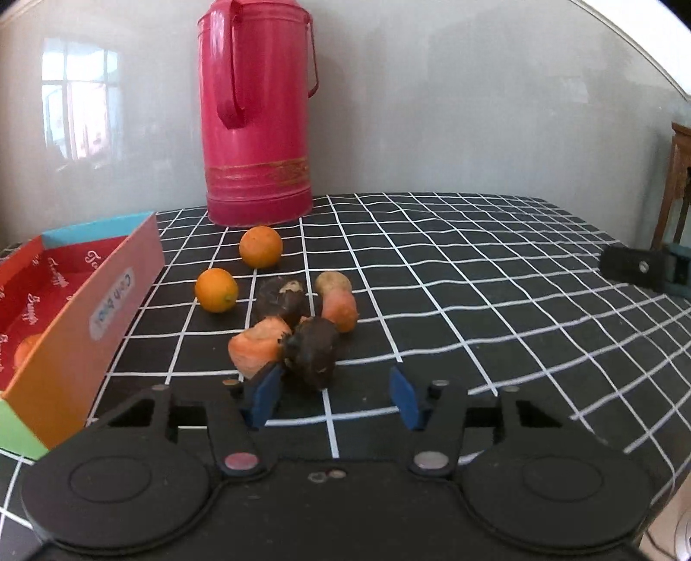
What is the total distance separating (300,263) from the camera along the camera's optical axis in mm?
295

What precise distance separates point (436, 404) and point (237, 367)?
0.12 meters

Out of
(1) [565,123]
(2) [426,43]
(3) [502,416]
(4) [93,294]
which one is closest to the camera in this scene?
(3) [502,416]

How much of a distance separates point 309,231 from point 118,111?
410mm

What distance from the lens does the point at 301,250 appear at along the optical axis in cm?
32.1

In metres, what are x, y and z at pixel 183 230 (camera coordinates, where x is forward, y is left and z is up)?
(0.384, 0.203, 0.082)

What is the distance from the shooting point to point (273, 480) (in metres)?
0.05

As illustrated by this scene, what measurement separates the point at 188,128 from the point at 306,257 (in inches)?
13.19

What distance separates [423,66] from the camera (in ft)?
1.42

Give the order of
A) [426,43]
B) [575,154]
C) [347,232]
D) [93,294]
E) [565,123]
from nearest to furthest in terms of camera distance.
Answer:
[93,294], [347,232], [426,43], [565,123], [575,154]

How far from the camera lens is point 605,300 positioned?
0.24 metres

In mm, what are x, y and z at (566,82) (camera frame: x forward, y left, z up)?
(456, -502, 463)

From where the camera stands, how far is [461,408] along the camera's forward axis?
0.08 metres

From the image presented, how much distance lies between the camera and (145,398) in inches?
3.15

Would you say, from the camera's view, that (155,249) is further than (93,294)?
Yes

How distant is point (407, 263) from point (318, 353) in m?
0.17

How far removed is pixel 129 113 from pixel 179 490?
1.888 ft

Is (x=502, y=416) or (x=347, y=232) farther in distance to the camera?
(x=347, y=232)

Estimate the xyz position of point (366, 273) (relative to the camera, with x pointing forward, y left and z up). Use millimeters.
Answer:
(279, -24, 16)

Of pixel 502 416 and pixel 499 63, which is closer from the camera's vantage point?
pixel 502 416

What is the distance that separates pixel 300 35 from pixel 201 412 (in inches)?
16.10

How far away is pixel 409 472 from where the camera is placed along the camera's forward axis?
0.186 feet

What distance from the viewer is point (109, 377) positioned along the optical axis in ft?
0.54
